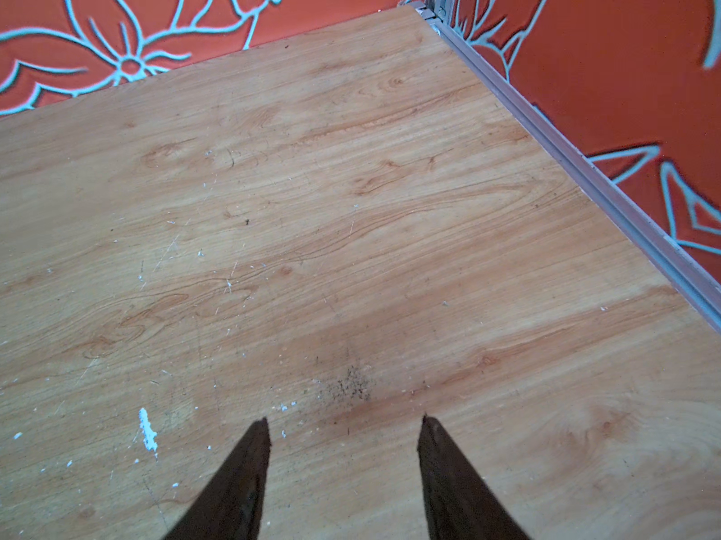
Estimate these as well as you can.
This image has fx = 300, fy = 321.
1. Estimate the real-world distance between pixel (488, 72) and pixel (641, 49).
about 18.5 cm
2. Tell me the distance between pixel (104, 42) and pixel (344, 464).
about 53.2 cm
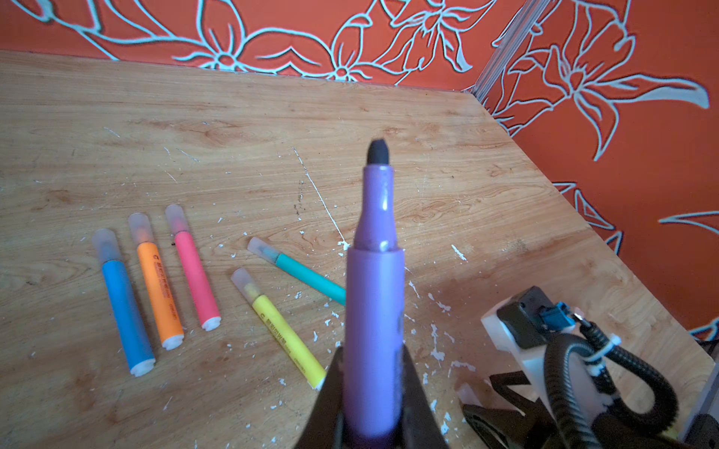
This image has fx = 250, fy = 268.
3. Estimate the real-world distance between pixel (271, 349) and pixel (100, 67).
about 44.8 cm
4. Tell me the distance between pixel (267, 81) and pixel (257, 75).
about 2.2 cm
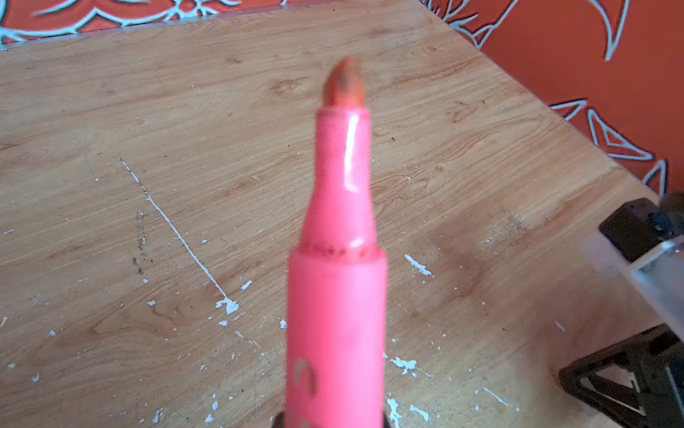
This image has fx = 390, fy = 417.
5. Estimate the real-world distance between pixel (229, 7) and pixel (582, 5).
about 52.3 cm
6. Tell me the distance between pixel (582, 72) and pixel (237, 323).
about 63.0 cm
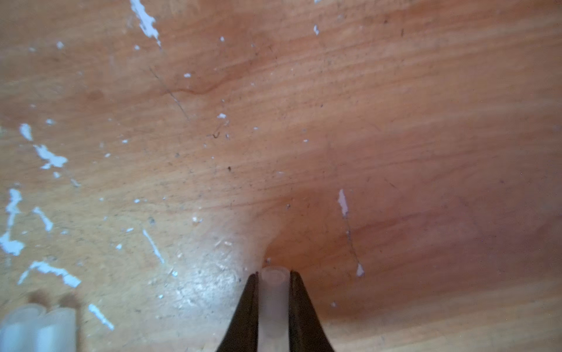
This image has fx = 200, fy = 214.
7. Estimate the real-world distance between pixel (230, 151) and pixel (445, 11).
about 12.1 cm
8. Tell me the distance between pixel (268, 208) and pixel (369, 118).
about 6.6 cm
